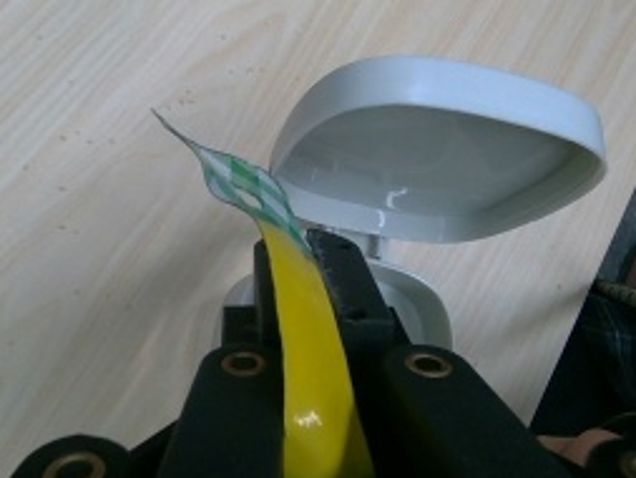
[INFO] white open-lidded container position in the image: (426,159)
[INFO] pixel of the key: Not visible
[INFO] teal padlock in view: Nope
